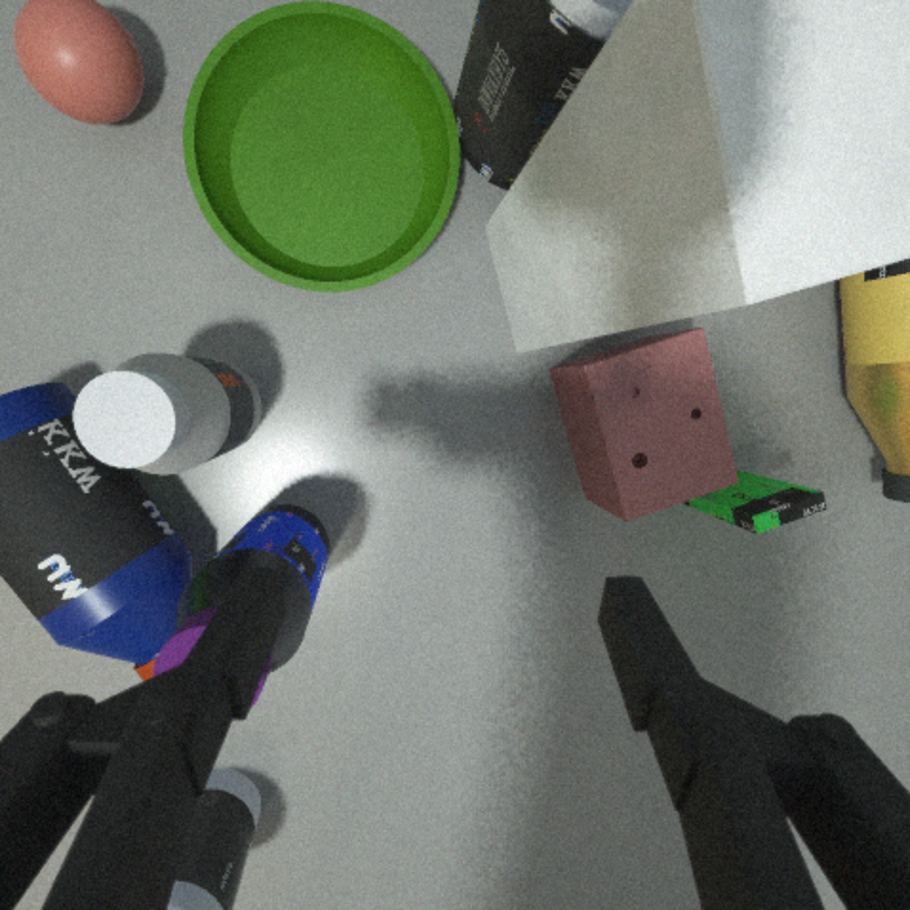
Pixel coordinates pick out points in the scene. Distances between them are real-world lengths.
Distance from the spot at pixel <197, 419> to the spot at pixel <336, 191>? 0.13 m
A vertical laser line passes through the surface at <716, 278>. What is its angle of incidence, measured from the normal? 90 deg
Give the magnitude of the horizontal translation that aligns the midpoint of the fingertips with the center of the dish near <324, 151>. 0.14 m
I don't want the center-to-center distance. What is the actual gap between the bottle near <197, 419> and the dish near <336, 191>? 0.04 m
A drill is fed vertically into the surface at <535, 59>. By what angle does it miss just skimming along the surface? 0 deg
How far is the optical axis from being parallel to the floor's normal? 11 deg
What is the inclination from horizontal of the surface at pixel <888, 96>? 0 deg
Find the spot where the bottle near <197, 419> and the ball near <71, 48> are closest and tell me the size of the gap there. 0.10 m
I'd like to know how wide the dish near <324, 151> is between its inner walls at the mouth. 0.11 m
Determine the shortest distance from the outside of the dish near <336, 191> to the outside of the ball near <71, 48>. 0.02 m
